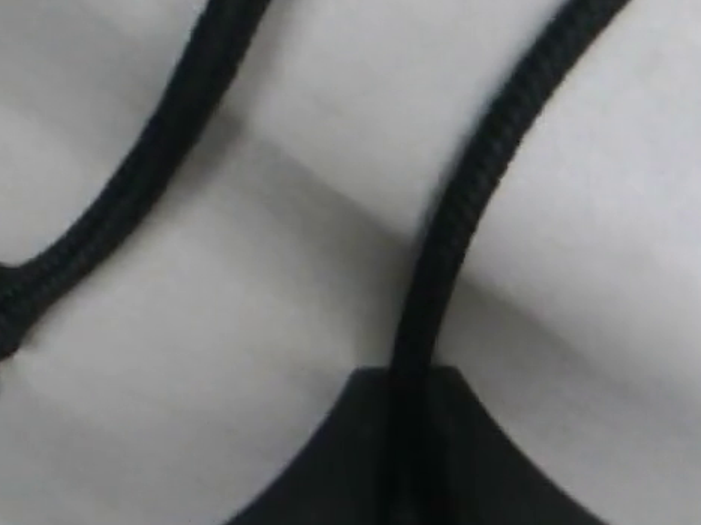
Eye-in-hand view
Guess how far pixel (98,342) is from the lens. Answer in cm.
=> Around 12.6 cm.
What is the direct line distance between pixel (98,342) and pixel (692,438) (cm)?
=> Around 10.2 cm.
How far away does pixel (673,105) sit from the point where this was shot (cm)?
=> Around 11.0 cm.
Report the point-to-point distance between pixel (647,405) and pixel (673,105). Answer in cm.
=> Around 5.0 cm.
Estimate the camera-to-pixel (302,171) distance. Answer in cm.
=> Around 11.6 cm.
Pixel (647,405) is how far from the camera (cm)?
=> Around 12.4 cm.
